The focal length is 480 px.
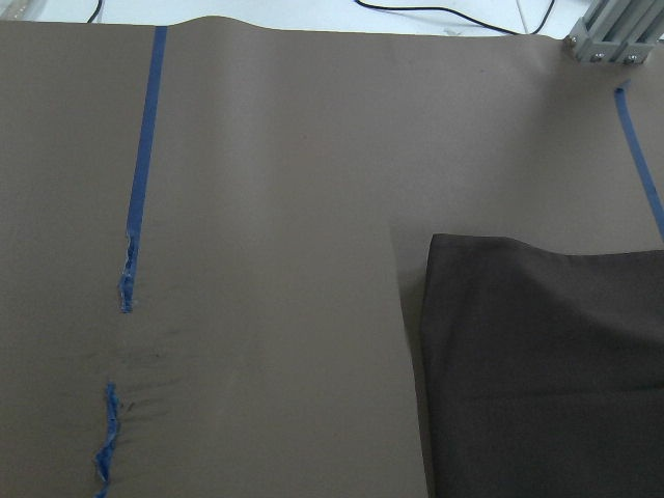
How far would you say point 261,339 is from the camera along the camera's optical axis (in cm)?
31.2

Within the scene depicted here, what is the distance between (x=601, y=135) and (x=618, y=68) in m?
0.084

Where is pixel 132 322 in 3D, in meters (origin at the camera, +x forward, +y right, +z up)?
(0.309, -0.128, -0.045)

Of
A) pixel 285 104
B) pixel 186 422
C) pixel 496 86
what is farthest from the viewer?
pixel 496 86

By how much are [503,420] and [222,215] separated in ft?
0.763

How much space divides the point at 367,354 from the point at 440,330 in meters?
0.052

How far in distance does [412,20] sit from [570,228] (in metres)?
0.360

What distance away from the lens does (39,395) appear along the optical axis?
0.939 feet

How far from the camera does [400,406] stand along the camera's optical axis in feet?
0.995

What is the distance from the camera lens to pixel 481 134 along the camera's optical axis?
398mm

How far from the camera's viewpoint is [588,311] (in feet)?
1.115

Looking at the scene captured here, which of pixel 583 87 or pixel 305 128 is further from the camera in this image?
pixel 583 87

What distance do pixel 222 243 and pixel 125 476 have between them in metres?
0.154

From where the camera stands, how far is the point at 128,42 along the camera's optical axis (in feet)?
1.330

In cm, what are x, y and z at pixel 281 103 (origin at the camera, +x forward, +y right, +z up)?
(39.3, -4.1, 12.1)

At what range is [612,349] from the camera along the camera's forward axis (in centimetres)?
32.9

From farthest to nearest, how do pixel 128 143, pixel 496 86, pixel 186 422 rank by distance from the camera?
pixel 496 86
pixel 128 143
pixel 186 422

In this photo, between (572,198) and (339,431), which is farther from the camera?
(572,198)

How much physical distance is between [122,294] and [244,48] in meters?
0.233

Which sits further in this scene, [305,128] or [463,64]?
[463,64]

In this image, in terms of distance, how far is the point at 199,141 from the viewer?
0.371m

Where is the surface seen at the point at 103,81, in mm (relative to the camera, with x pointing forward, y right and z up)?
(386, -184, 137)

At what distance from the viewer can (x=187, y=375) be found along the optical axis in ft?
0.981
